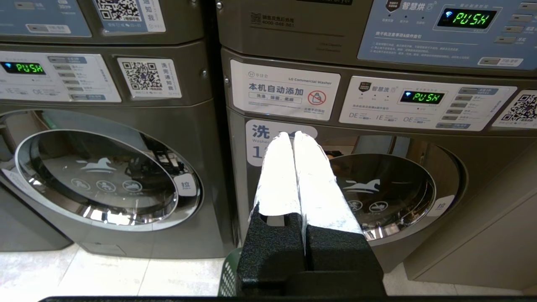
<question>What's the end-to-end length of the numbered instruction sticker at (275,90), in inches?</question>
<answer>About 7.4 inches.</answer>
<question>How do the numbered instruction sticker at (275,90) and the green laundry basket at (226,288) compare, which is closer to the camera?</question>
<answer>The numbered instruction sticker.</answer>
